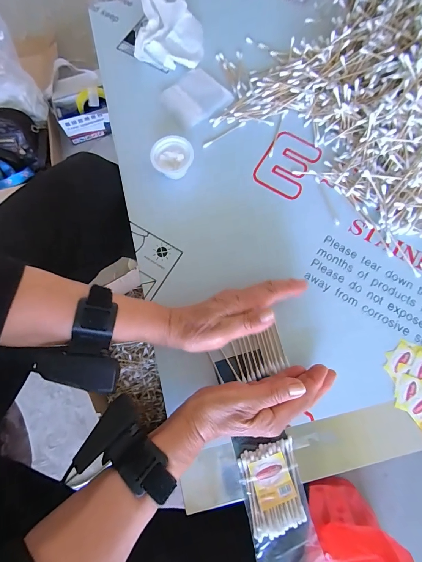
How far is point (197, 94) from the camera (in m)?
0.42
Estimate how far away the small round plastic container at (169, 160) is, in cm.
38.4
